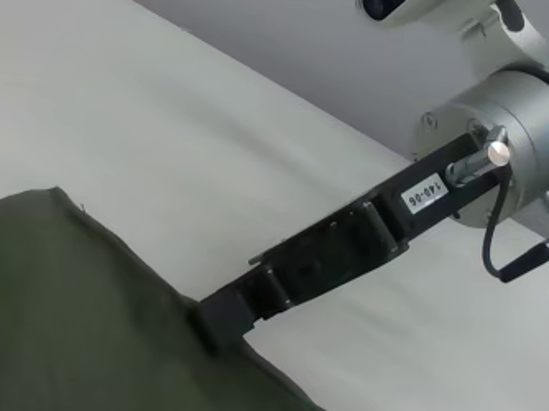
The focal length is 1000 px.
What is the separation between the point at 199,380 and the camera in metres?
0.348

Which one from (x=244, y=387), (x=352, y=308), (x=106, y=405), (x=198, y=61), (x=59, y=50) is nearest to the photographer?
(x=106, y=405)

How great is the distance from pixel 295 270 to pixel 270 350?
8.8cm

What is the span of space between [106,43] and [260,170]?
14.0cm

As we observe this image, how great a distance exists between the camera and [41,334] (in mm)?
305

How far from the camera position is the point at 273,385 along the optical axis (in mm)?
374

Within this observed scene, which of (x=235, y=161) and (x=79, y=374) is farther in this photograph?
(x=235, y=161)

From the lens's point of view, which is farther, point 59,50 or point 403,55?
point 403,55

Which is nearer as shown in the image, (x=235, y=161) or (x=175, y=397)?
(x=175, y=397)

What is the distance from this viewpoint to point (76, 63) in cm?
59.9

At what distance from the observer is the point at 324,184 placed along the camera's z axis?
2.085ft

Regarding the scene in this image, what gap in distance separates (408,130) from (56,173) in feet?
1.233

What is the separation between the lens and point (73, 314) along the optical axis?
327mm

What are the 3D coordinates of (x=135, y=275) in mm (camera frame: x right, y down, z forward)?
(-52, 26, 373)

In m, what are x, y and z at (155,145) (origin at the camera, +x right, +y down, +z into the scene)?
(-0.067, -0.034, 0.559)

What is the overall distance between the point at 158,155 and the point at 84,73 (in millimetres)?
83

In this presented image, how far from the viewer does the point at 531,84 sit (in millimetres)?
400

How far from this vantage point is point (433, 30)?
0.757 meters

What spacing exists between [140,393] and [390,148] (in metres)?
0.505

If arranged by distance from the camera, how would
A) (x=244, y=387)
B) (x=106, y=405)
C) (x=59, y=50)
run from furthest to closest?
(x=59, y=50) → (x=244, y=387) → (x=106, y=405)

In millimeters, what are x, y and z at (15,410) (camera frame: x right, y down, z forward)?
(-72, 57, 274)

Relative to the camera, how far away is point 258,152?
0.625m

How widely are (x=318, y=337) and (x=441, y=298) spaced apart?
13.1 centimetres
